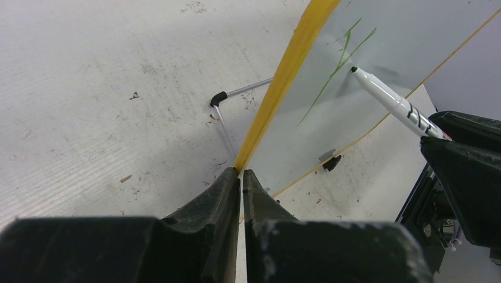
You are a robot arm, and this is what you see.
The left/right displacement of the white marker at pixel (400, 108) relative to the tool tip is 0.085 meters right.
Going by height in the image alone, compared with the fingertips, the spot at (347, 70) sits higher.
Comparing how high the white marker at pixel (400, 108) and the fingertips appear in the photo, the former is higher.
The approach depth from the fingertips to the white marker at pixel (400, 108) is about 0.018 meters.
